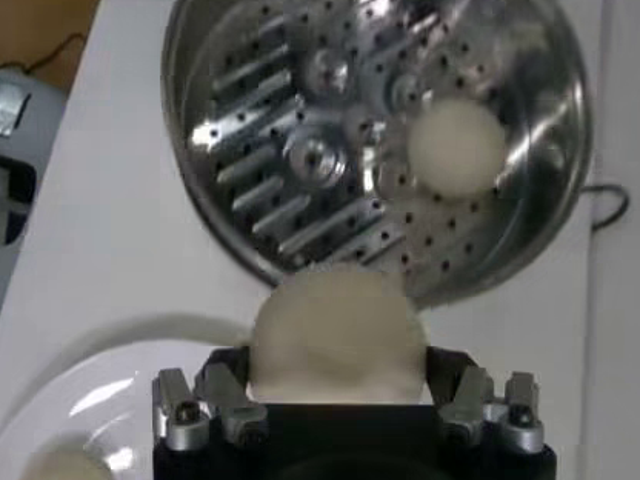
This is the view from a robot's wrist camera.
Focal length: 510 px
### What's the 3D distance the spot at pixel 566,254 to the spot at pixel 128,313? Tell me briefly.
Estimated: 47.2 cm.

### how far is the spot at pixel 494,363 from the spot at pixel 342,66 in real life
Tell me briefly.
Straight line: 33.8 cm.

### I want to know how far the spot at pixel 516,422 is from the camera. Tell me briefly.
Depth: 15.3 cm.

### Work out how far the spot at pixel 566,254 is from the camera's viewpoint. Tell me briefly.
It's roughly 56.4 cm from the lens.

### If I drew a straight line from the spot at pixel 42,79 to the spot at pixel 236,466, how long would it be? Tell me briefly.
approx 142.8 cm

